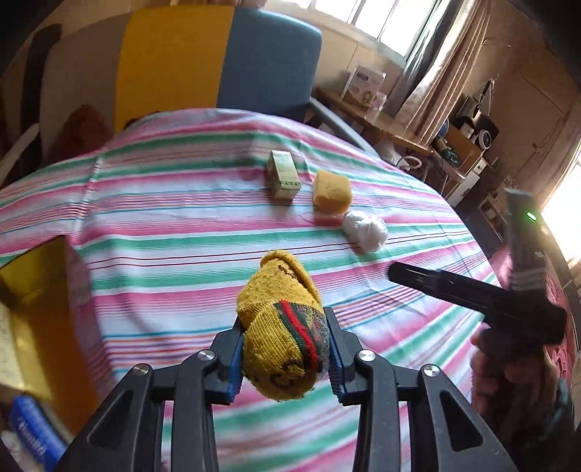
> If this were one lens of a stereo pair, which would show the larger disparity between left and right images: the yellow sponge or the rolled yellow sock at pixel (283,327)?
the rolled yellow sock
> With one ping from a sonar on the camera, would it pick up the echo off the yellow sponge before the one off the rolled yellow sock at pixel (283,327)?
no
